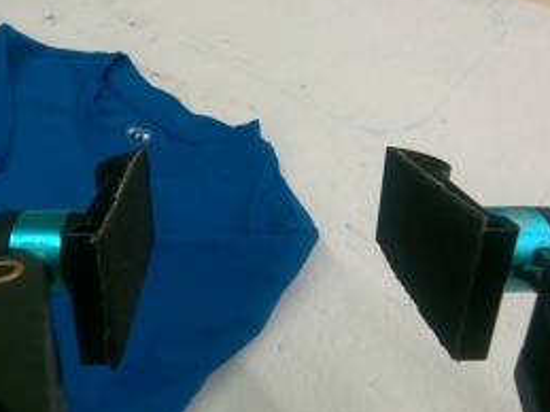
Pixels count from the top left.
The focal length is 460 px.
Of the two, pixel <253, 410> and pixel <194, 49>, which is closest to the camera? Pixel <253, 410> is the nearer one.
Less than 20 centimetres from the camera: is that where pixel <149, 56> is? No.
Between pixel <200, 321> and pixel <376, 26>, which is at greater depth? Pixel <376, 26> is deeper.
Can you measure pixel <200, 321> to pixel <194, 49>? roughly 21.2 centimetres
how about pixel <105, 204>, is it farther than 4.4 centimetres from the camera Yes.
How far into the scene is pixel <183, 410>, counting from the camera? The camera is 17.5 centimetres from pixel <183, 410>.
Please estimate how far pixel <183, 410> lies from pixel <376, 26>. Close to 29.2 centimetres.
